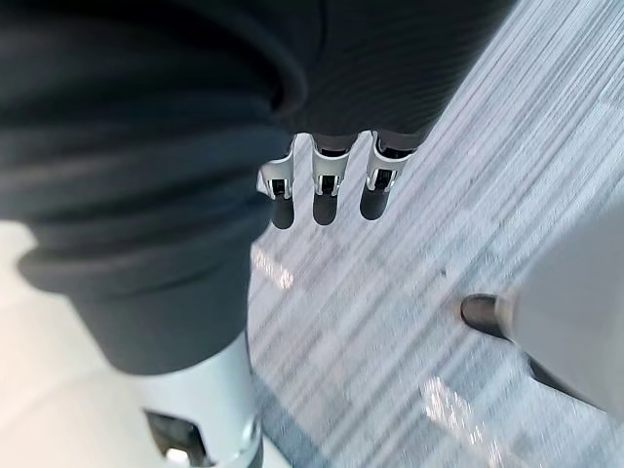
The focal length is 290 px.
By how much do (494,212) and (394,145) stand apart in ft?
1.695

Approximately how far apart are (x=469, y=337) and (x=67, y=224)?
0.592m

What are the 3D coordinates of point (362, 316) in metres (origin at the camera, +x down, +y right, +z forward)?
(0.142, 0.115, 0.591)

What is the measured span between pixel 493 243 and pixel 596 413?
292mm

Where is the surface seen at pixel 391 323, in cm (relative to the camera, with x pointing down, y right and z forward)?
(14.9, 16.6, 56.7)

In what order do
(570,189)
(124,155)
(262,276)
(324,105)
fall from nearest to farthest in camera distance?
(124,155) → (324,105) → (570,189) → (262,276)

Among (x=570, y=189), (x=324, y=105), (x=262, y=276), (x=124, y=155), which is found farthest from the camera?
(x=262, y=276)

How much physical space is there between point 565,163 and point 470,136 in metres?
0.161

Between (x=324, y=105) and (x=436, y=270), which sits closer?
(x=324, y=105)

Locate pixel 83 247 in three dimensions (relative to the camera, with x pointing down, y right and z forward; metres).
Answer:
(0.000, -0.036, 0.048)

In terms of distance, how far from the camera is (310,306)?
64.1 cm

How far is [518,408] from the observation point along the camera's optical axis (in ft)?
1.544

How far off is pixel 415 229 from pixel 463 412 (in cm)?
32.9

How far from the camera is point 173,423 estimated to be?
6.5 cm

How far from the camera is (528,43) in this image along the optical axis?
567 millimetres

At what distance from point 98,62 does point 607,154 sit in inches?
27.69

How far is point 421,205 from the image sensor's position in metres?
0.589

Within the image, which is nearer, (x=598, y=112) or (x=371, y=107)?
(x=371, y=107)

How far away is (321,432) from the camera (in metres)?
0.582

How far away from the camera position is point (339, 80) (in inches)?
2.49

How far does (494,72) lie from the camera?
22.96 inches

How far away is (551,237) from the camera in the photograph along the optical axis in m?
0.494

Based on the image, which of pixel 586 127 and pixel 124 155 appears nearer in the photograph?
pixel 124 155
